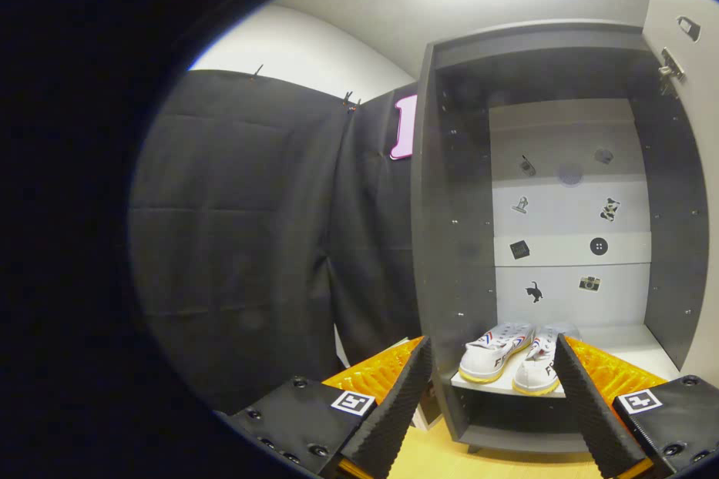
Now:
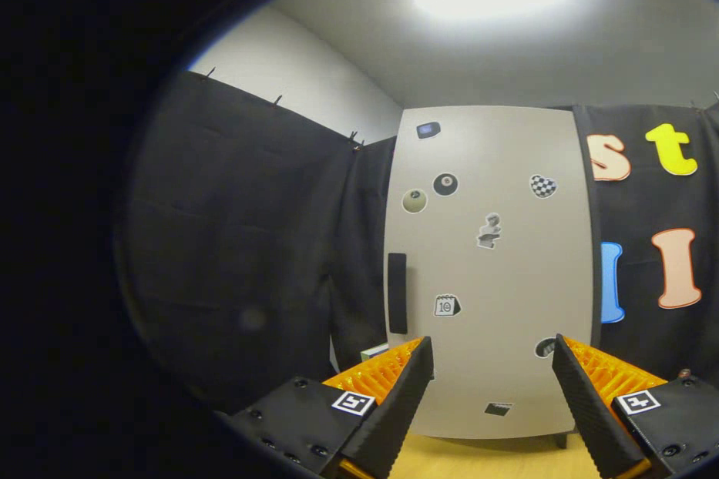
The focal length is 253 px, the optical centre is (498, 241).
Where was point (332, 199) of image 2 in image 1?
[324, 167]
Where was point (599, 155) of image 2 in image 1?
hidden
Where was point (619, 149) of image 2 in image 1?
hidden
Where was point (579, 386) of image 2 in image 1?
on the gripper
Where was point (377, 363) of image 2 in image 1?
on the gripper
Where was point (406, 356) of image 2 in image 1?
on the gripper
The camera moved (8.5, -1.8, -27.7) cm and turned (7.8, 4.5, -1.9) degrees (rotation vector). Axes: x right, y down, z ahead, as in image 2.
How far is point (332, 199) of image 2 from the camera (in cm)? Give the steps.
Match in image 1: (324, 167)
Lens distortion: too large to triangulate
Depth by eye ≈ 105.4 cm
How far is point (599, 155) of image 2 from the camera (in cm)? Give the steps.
Match in image 1: hidden, so can't triangulate
Depth by eye ≈ 90.8 cm
